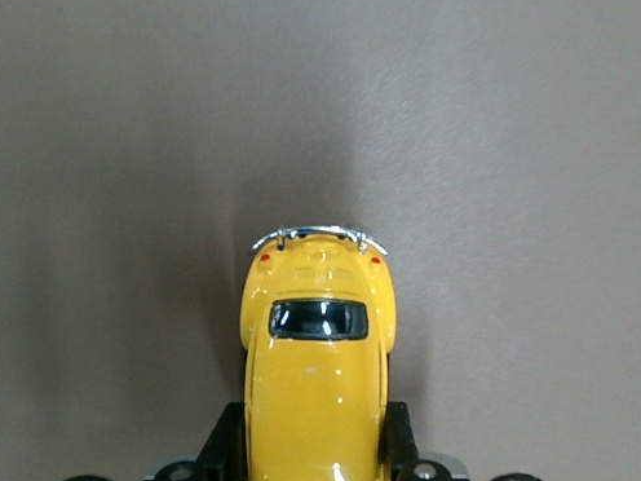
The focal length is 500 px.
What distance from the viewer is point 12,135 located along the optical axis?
156 millimetres

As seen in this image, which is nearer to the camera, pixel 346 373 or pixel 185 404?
pixel 346 373

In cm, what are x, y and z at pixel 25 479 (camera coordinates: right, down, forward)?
(-9.7, 7.8, 16.8)

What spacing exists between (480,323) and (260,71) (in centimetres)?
10.9

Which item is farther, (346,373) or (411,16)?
(411,16)

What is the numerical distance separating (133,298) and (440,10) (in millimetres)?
133

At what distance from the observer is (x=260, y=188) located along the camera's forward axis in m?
0.16

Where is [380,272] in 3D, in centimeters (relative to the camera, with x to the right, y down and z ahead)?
(1.8, 0.9, 14.5)

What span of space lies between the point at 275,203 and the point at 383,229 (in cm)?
3.5

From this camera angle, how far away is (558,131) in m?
0.16

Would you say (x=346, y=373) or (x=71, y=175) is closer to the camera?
(x=346, y=373)

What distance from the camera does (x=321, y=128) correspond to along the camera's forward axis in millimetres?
158

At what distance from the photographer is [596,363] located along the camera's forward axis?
170mm

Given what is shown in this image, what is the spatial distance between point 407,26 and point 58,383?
159 mm

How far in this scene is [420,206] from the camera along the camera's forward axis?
0.530ft

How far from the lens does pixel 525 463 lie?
174 mm

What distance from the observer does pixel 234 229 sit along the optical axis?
0.16 m

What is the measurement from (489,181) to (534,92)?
32 mm

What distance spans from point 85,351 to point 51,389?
0.056 ft

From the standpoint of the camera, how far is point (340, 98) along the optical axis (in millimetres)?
157

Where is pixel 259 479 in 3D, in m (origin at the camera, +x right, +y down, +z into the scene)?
(-0.016, 0.062, 0.130)
